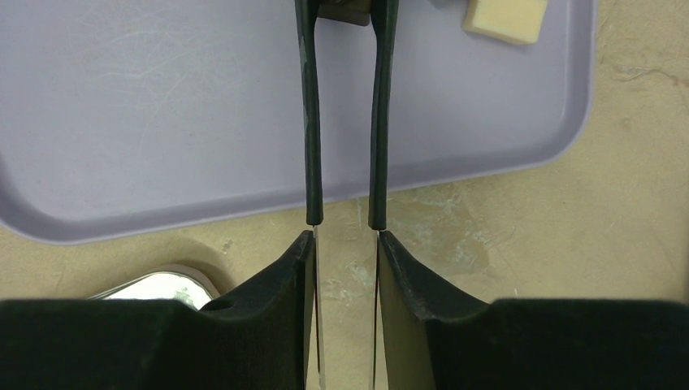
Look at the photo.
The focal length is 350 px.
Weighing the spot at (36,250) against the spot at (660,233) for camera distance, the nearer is the spot at (36,250).
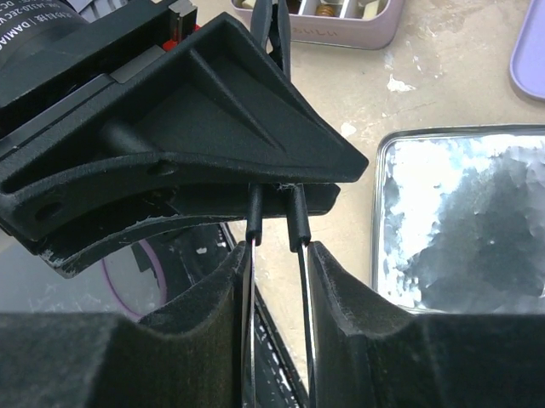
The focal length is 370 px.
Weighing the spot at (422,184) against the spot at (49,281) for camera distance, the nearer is the spot at (422,184).
